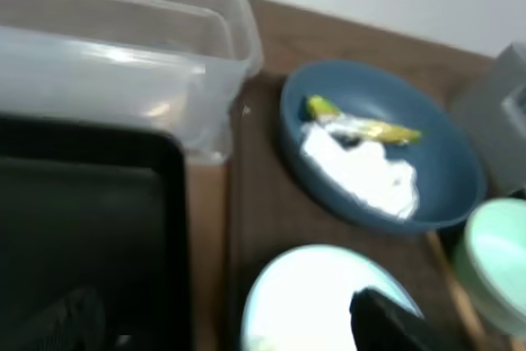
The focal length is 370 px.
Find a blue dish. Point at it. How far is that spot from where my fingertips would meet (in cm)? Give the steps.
Where the fingertips would meet: pixel (222, 307), depth ≈ 9.5 cm
Blue dish: pixel (367, 91), depth ≈ 40.6 cm
Ahead = object depth - fingertip depth = 40.6 - 9.5 = 31.1 cm
Right of the fingertips ≈ 15.8 cm
Down from the fingertips ≈ -12.9 cm
Total distance = sqrt(ahead^2 + right^2 + down^2) = sqrt(31.1^2 + 15.8^2 + (-12.9)^2) = 37.2 cm
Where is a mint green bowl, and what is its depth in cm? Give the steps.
Pixel: (520, 249)
Opposite edges: (519, 200), (519, 338)
Size in pixels = 338 - 200 = 138 px
Actual size ≈ 11.7 cm
Distance = focal length * actual size / size in pixels = 370 * 11.7 / 138 = 31.4 cm
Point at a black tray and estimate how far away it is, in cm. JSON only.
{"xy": [54, 194], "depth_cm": 27.0}
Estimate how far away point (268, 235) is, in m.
0.297
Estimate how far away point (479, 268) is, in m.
0.285
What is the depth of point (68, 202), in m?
0.269
